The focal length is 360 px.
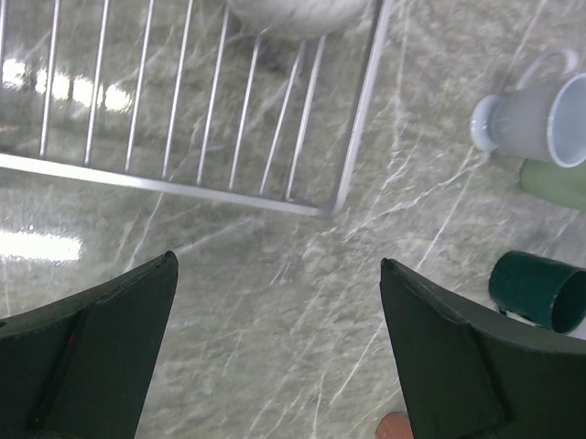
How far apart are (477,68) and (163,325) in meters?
0.417

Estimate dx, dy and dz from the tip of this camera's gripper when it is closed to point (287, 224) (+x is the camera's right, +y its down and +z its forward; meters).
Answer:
(0.001, -0.015, 0.191)

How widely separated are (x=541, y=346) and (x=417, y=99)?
35.0 centimetres

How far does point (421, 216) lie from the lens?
1.340 feet

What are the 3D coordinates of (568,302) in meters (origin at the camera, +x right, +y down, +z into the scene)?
(0.360, 0.105, 0.462)

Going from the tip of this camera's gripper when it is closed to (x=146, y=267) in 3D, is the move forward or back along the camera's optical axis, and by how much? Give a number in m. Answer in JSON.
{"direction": "back", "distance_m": 0.024}

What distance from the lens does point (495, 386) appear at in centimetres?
6.5

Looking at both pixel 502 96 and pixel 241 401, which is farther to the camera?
pixel 502 96

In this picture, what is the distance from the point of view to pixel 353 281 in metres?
0.390

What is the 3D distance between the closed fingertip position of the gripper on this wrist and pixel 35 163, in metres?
0.147

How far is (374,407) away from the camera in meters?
0.453

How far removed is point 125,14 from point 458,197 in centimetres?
38.0

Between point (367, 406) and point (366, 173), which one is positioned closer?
point (366, 173)

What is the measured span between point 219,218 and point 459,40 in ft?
1.017

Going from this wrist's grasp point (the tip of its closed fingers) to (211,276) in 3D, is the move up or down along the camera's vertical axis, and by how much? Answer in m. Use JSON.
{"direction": "down", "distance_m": 0.031}

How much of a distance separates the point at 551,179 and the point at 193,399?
0.470 meters

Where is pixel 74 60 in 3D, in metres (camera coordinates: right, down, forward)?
(-0.149, -0.111, 0.243)

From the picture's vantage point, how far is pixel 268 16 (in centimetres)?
18.4

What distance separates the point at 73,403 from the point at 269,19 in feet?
0.609

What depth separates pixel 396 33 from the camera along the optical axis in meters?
0.340

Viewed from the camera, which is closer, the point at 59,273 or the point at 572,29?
the point at 59,273

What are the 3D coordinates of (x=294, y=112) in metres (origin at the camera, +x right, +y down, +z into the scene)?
(0.002, -0.096, 0.317)

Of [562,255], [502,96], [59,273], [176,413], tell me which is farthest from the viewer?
[562,255]

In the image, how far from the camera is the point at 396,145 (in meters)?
0.371

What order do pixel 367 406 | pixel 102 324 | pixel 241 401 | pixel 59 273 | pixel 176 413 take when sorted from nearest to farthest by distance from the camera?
1. pixel 102 324
2. pixel 59 273
3. pixel 176 413
4. pixel 241 401
5. pixel 367 406

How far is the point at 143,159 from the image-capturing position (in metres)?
0.275

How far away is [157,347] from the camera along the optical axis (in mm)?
130
